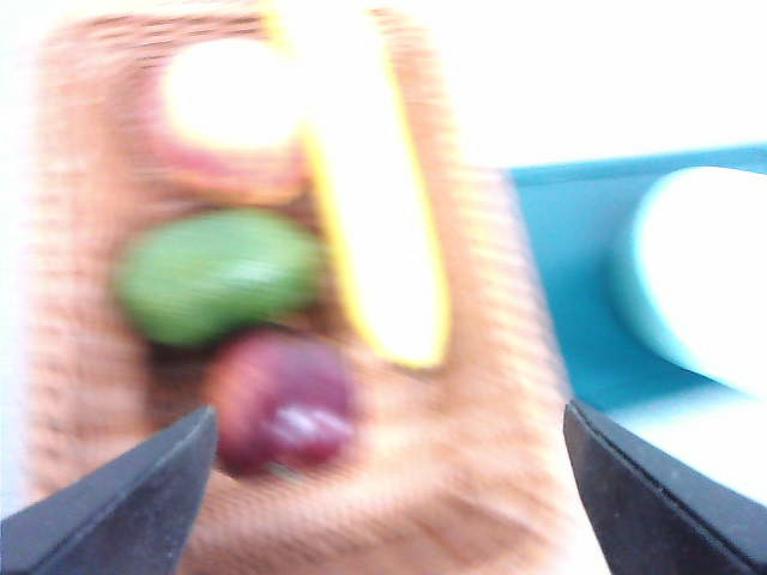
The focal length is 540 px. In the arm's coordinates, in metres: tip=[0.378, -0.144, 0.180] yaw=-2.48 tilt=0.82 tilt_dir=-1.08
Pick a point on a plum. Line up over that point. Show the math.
Plum: at (285, 401)
Spot straight below the gripper: (340, 485)
Offset right in the picture ≈ -0.026 m
Offset up in the picture ≈ 0.023 m
Picture right, in the arm's axes = (cos(yaw), sin(yaw)) = (cos(-2.48), sin(-2.48)) = (-0.789, -0.614)
Picture up, in the arm's axes = (-sin(yaw), cos(yaw)) = (0.614, -0.789)
Move = offset right · picture right + offset up · picture up = -0.026 · (-0.789, -0.614) + 0.023 · (0.614, -0.789) = (0.035, -0.002) m
New position = tip + move = (0.378, -0.144) + (0.035, -0.002) = (0.413, -0.146) m
Distance to move = √(0.035² + (-0.002)²) = 0.035 m
Lined up to begin with (within 0.02 m)? 0.035 ≥ 0.02, so no
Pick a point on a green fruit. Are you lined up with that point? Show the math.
Green fruit: at (217, 276)
Spot straight below the gripper: (340, 485)
Offset right in the picture ≈ -0.057 m
Offset up in the picture ≈ 0.073 m
Picture right, in the arm's axes = (cos(yaw), sin(yaw)) = (cos(-2.48), sin(-2.48)) = (-0.789, -0.614)
Picture up, in the arm's axes = (-sin(yaw), cos(yaw)) = (0.614, -0.789)
Move = offset right · picture right + offset up · picture up = -0.057 · (-0.789, -0.614) + 0.073 · (0.614, -0.789) = (0.090, -0.023) m
New position = tip + move = (0.378, -0.144) + (0.090, -0.023) = (0.468, -0.167) m
Distance to move = √(0.090² + (-0.023)²) = 0.093 m
Lined up (within 0.02 m)? 0.093 ≥ 0.02, so no
